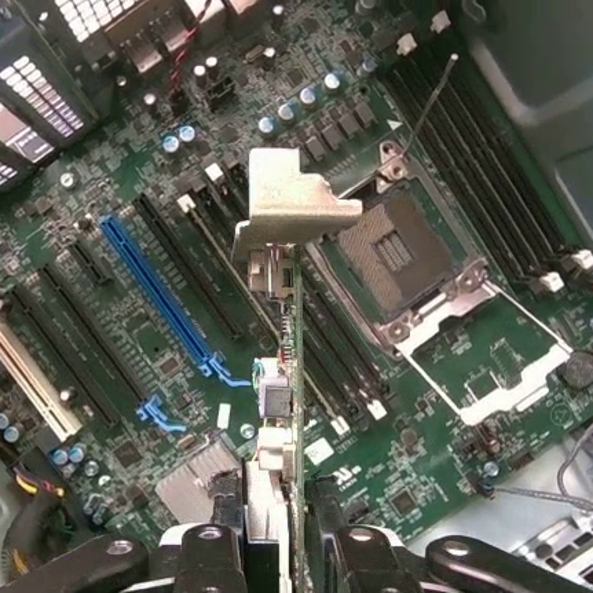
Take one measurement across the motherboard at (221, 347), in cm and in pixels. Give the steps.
True size ~ 30.6 cm
Endpoints: (57, 470), (512, 130)
Apparent size = sqrt((512 - 57)**2 + (470 - 130)**2) = 568 px
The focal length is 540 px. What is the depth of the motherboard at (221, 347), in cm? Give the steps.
Distance from the camera = focal length * true size / apparent size = 540 * 30.6 / 568 = 29.1 cm
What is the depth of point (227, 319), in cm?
28.3
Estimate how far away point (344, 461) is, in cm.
30.2
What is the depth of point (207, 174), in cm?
27.2
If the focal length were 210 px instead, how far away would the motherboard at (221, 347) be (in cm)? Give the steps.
Distance from the camera = focal length * true size / apparent size = 210 * 30.6 / 568 = 11.3 cm
